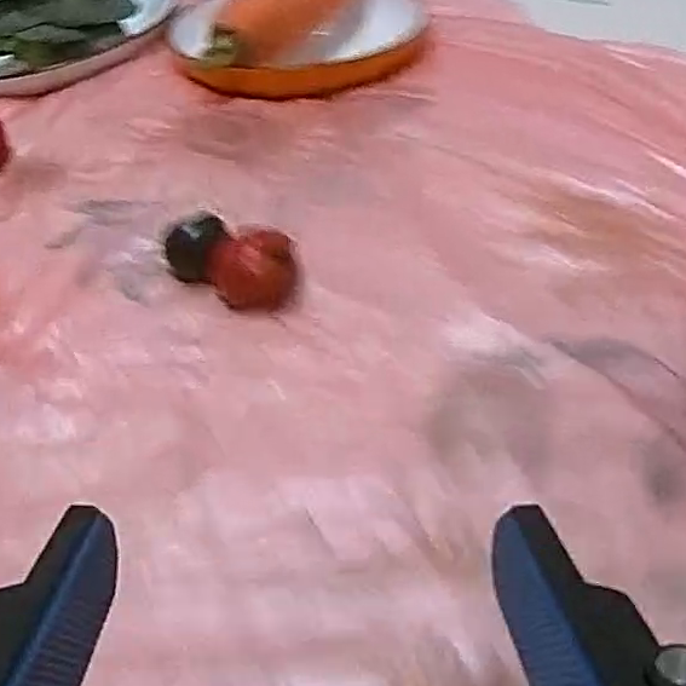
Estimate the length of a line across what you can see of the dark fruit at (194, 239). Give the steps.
Real size ≈ 3.1 cm
Opposite edges: (176, 278), (208, 211)
Size in the image = sqrt((208 - 176)^2 + (278 - 211)^2) = 74 px
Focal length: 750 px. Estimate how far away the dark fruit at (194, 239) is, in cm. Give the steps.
Depth = focal length * real size / size in the image = 750 * 3.1 / 74 = 31.4 cm
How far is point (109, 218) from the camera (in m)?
0.35
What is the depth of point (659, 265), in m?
0.29
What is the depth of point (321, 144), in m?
0.37
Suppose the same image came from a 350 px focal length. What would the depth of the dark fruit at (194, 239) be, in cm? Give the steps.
Depth = focal length * real size / size in the image = 350 * 3.1 / 74 = 14.7 cm
